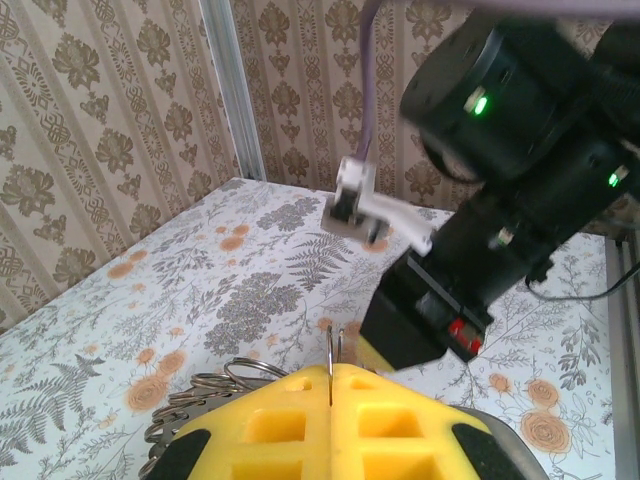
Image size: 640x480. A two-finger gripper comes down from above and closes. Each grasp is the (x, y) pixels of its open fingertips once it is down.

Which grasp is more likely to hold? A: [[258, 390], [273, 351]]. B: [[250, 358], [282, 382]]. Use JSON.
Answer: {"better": "A", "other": "slips"}

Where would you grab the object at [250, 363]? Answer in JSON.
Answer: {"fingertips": [[224, 358], [292, 382]]}

